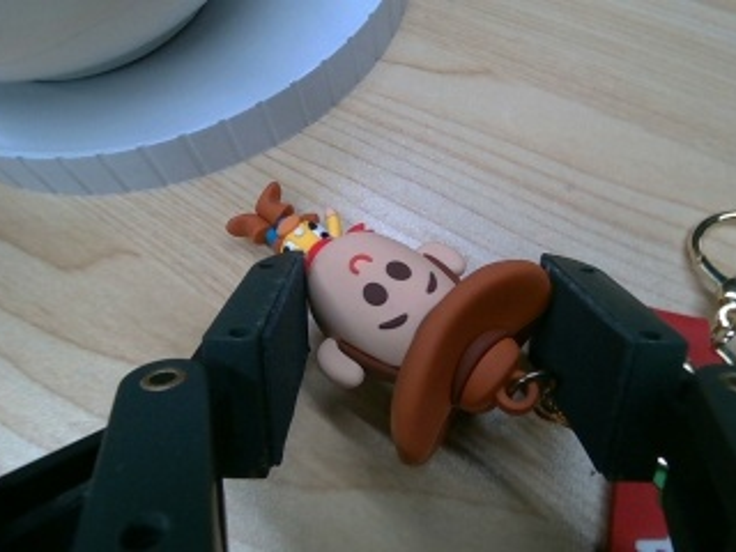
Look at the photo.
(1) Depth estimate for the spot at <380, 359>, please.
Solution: approx. 3.3 in
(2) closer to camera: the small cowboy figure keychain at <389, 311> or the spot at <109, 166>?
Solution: the small cowboy figure keychain at <389, 311>
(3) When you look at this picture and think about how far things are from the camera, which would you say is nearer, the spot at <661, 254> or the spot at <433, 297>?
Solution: the spot at <433, 297>
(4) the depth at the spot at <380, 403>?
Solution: approx. 4.2 in
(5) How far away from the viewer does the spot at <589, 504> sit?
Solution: approx. 3.7 in
